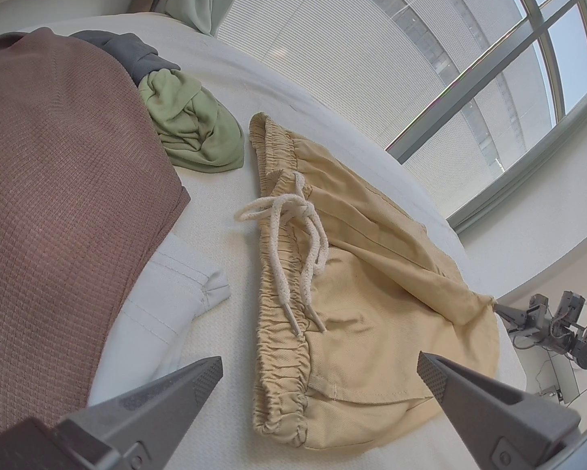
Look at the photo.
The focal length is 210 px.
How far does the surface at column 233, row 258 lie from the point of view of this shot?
About 13.9 cm
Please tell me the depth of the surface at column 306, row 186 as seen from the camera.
About 16.3 cm
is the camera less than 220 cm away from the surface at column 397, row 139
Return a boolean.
True
